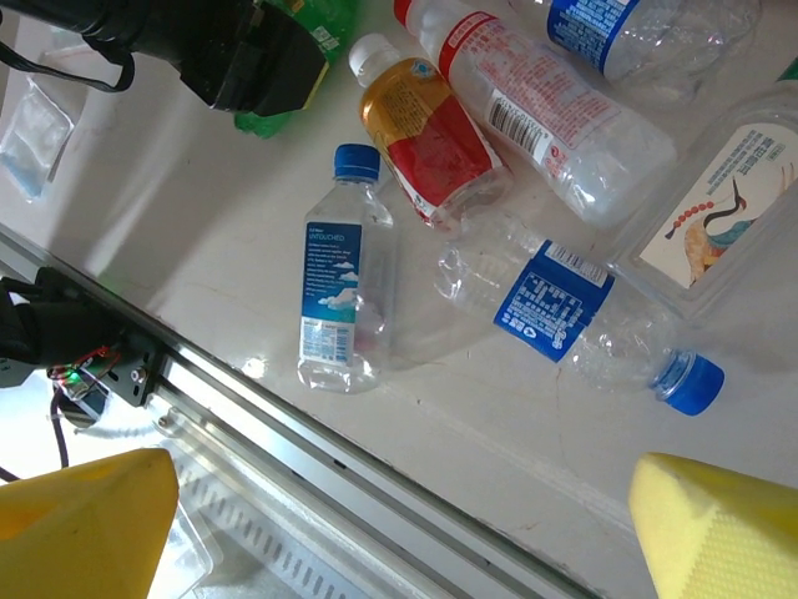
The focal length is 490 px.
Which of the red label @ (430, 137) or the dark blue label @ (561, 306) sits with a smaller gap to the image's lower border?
The dark blue label

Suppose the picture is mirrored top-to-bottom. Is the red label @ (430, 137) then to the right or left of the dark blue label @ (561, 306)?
Left

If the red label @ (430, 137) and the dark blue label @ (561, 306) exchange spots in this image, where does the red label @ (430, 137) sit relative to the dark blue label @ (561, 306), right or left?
Right

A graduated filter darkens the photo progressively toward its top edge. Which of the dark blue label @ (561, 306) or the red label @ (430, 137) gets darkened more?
The red label

